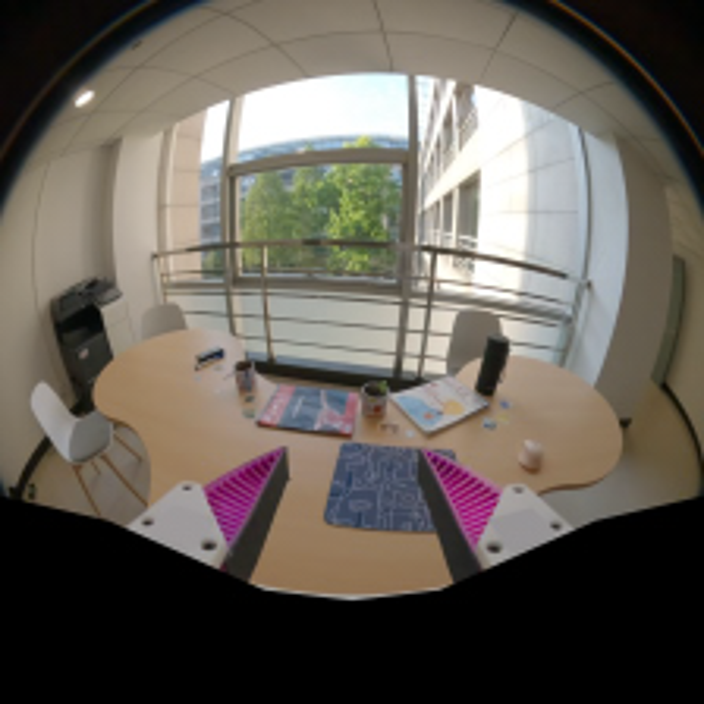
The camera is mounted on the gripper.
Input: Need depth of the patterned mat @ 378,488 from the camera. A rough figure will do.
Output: 57 cm
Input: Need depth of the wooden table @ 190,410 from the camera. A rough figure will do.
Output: 78 cm
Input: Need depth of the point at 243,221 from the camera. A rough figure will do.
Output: 207 cm
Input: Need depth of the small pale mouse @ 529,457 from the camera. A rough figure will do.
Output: 58 cm
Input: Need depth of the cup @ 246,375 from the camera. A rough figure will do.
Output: 87 cm
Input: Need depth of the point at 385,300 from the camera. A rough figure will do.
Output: 206 cm
